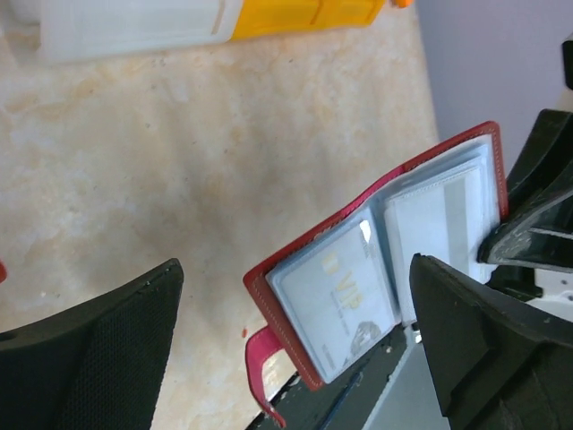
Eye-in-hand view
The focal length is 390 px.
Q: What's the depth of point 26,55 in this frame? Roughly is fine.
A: Around 19 centimetres.
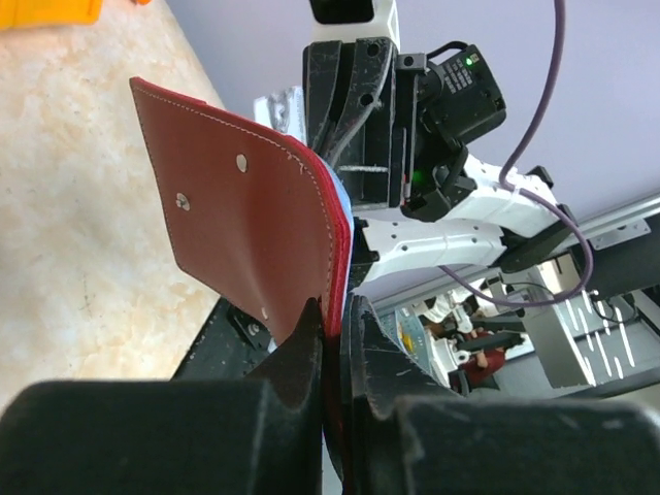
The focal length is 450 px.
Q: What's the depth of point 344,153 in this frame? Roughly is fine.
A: Around 25 centimetres.
